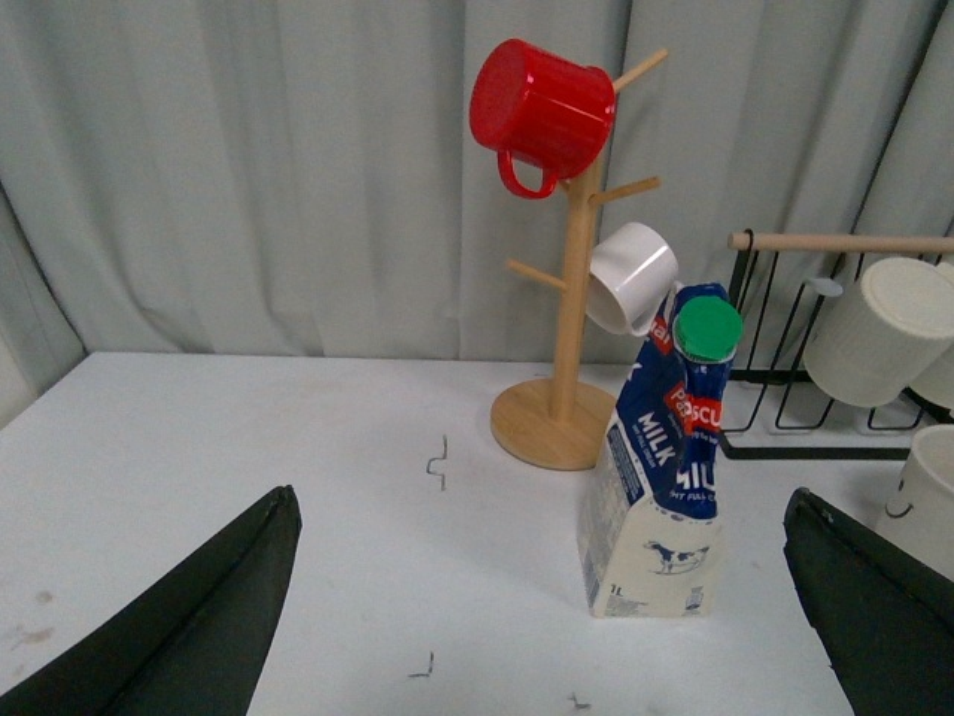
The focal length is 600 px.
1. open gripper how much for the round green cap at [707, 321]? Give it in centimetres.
3.0 centimetres
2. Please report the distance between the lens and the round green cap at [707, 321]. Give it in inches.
11.1 inches
